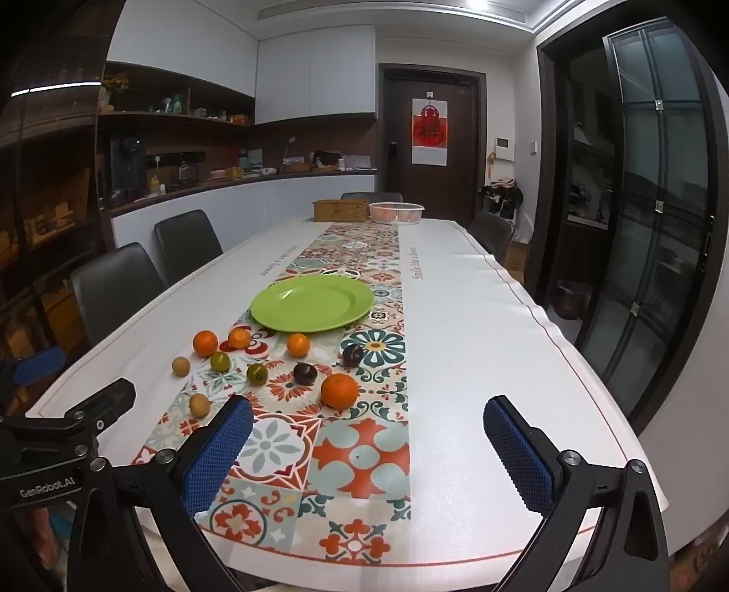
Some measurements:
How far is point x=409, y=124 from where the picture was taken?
about 2159 millimetres
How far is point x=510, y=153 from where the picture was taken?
about 2004 millimetres
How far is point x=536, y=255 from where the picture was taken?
about 1871 millimetres
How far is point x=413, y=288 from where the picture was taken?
about 584 millimetres
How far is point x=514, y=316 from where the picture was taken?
about 481 millimetres
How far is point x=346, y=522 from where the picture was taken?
about 179 millimetres
